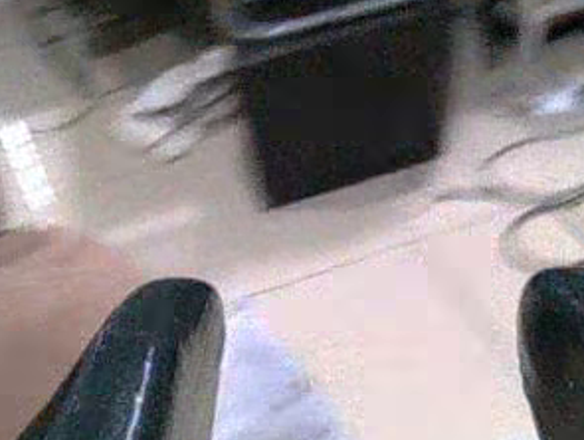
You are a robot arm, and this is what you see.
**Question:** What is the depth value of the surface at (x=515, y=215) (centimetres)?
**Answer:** Around 136.8 cm.

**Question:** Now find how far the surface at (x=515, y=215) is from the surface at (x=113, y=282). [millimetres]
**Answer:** Around 775 mm.

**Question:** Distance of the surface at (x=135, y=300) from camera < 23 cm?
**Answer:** Yes.

